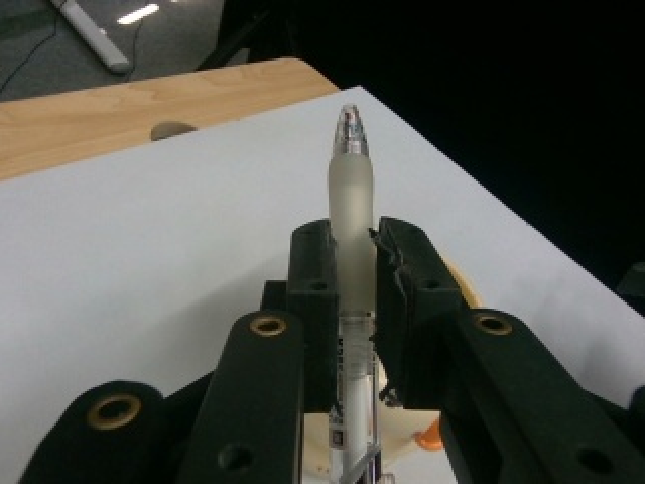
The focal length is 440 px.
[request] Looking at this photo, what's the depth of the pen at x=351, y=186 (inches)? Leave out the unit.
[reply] 3.6
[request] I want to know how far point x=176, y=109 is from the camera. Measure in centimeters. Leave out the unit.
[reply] 40.3
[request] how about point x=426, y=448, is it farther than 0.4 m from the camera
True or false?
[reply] False
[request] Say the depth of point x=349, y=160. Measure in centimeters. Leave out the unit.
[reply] 9.2
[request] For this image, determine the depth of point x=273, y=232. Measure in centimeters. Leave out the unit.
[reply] 32.3
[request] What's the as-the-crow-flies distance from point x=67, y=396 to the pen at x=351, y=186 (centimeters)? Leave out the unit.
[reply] 19.0
